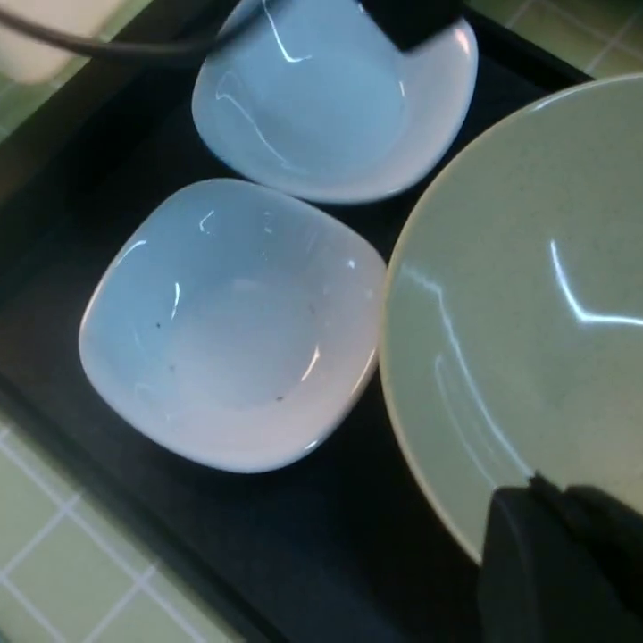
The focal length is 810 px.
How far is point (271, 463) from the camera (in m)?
0.333
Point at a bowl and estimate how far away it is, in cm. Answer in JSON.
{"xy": [232, 315], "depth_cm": 38.7}
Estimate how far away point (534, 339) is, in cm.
35.9
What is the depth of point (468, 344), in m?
0.344
